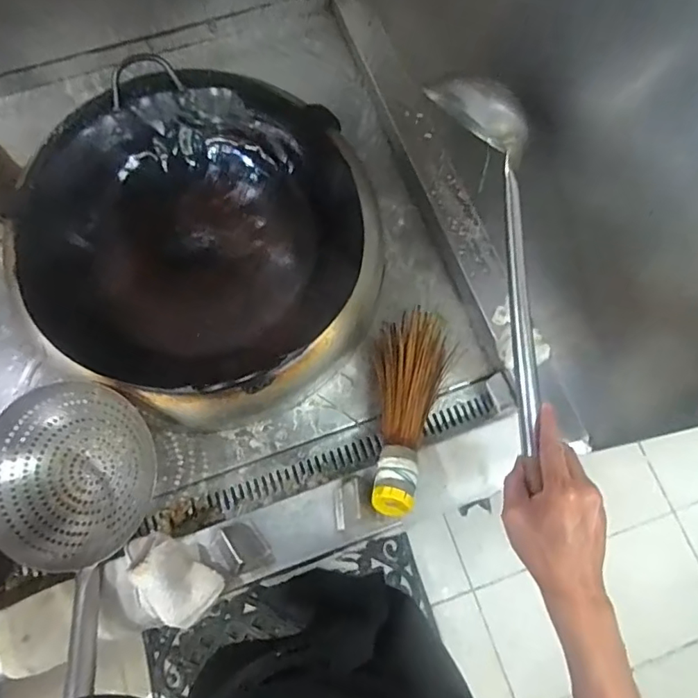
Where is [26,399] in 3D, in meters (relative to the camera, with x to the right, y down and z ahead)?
(-0.441, 0.069, 0.720)

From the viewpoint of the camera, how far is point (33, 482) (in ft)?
2.377

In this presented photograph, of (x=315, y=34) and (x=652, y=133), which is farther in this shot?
(x=315, y=34)

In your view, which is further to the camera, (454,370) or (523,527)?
(454,370)

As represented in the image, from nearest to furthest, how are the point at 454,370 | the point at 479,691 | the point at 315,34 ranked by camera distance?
the point at 454,370 < the point at 315,34 < the point at 479,691

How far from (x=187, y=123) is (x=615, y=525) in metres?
1.449

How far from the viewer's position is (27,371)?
796mm

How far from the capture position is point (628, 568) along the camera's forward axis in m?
1.454

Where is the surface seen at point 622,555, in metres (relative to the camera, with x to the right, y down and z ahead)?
(0.760, 0.573, 1.467)

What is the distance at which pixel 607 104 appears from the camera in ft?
2.134

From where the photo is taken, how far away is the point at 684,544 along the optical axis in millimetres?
1440

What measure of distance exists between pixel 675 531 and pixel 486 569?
540mm

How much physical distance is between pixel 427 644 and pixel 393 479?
0.603 ft

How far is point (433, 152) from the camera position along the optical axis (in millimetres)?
856

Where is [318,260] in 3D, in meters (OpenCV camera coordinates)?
(-0.041, -0.118, 0.701)

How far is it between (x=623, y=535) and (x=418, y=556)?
0.579 meters

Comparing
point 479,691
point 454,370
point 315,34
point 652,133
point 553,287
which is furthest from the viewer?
point 479,691

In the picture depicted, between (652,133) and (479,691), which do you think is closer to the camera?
(652,133)

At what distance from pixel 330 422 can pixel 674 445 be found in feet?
3.715

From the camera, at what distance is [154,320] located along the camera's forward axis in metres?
0.708

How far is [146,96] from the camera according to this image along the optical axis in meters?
0.754

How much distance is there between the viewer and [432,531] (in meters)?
1.428

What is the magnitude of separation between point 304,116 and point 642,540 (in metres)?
1.419
